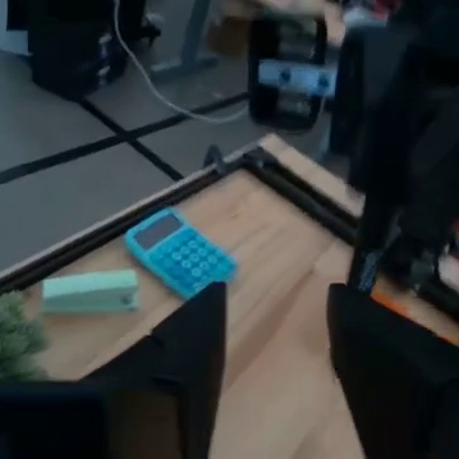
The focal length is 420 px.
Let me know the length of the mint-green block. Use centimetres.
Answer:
11.0
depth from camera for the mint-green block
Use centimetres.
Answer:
51.1
